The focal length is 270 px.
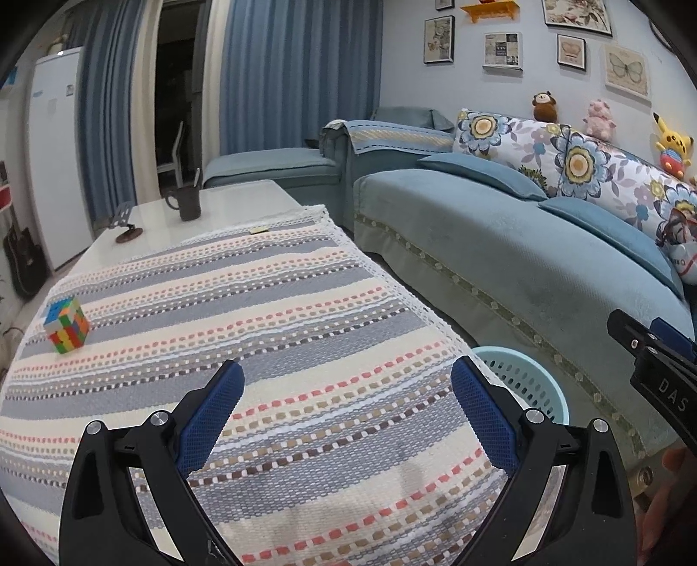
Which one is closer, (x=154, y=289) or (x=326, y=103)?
(x=154, y=289)

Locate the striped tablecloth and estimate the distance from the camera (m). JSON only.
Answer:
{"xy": [262, 304], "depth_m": 0.333}

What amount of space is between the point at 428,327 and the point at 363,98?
2598 millimetres

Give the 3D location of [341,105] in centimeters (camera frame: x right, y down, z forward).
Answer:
(-6.8, -170.2, 207.5)

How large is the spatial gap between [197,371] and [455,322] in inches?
32.28

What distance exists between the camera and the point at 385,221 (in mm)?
1095

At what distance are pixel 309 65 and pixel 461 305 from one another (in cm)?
232.3

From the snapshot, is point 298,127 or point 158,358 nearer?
point 158,358

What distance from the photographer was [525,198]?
2.737 ft

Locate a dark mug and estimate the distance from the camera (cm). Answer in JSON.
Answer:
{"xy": [187, 202], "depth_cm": 61.6}

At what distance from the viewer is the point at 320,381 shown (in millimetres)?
240

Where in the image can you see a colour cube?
(66, 325)

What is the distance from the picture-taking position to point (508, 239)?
60.9 centimetres

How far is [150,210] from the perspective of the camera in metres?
0.772

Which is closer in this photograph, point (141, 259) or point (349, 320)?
point (349, 320)

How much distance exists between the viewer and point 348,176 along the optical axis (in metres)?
1.274

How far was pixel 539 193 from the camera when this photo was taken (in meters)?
0.866

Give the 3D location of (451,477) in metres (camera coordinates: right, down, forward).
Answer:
(0.079, 0.145, 0.157)

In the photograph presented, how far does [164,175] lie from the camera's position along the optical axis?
96.06 inches

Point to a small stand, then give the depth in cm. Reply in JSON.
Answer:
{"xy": [132, 230], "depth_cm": 56.7}

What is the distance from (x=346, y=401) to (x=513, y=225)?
0.681m
